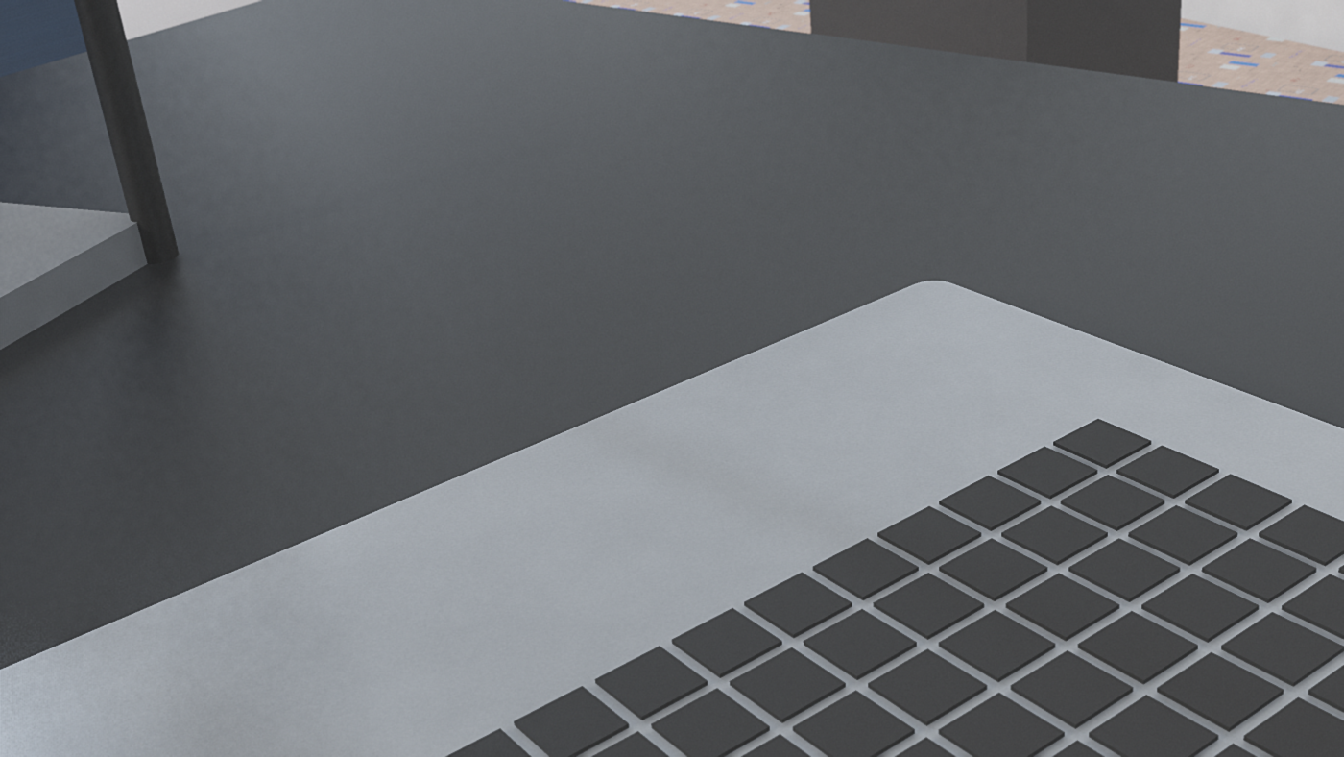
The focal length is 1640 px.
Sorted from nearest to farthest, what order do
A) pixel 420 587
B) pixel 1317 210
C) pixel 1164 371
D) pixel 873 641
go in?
1. pixel 873 641
2. pixel 420 587
3. pixel 1164 371
4. pixel 1317 210

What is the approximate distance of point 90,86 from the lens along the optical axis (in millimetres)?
819

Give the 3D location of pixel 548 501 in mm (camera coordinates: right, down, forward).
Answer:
(-29, 29, 390)

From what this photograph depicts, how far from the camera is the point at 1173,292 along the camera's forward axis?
0.490 metres

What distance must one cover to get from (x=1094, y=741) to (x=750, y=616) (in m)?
0.077

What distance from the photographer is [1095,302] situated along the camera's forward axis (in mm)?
489

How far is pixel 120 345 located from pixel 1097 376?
1.002 feet

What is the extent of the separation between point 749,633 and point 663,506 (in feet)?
0.187

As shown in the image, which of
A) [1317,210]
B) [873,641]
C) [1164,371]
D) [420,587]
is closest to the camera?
[873,641]

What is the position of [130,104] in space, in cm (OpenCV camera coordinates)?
(-18.6, -9.4, 56.5)

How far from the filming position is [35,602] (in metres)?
0.394

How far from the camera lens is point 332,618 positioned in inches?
13.97

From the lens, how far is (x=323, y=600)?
36.1 centimetres

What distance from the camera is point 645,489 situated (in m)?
0.391

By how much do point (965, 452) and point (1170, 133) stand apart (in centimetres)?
27.2

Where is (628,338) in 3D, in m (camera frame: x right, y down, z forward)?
(-0.013, -0.012, 0.496)

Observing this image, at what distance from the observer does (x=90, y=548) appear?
1.361 feet

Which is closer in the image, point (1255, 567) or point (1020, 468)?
point (1255, 567)

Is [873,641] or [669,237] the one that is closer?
[873,641]

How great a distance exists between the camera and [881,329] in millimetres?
458

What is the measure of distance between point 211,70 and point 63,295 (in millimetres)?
299

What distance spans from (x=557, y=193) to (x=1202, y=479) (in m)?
0.309

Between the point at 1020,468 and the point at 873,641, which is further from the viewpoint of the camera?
the point at 1020,468
